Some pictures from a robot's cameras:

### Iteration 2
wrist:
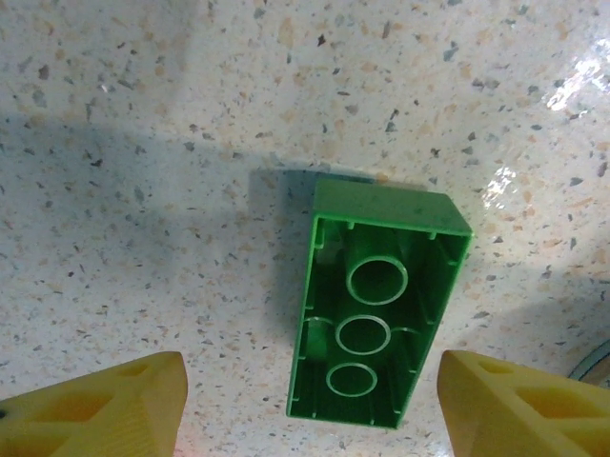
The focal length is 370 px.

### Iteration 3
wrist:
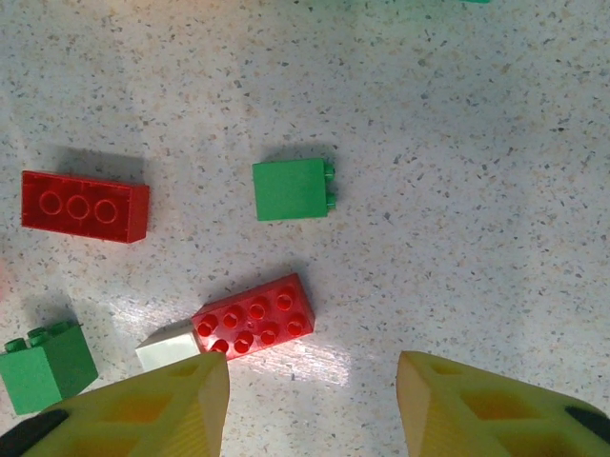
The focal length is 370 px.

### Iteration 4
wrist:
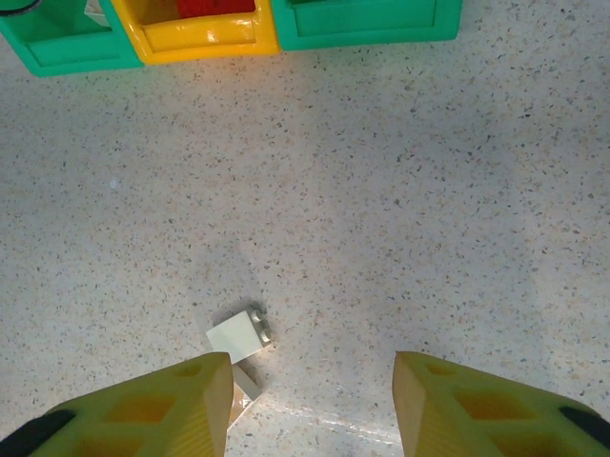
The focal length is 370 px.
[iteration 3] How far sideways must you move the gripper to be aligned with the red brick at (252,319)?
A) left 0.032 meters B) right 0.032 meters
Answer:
A)
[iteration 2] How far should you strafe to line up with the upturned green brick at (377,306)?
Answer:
right 0.015 meters
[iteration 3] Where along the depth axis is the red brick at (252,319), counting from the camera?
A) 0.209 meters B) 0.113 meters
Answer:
A)
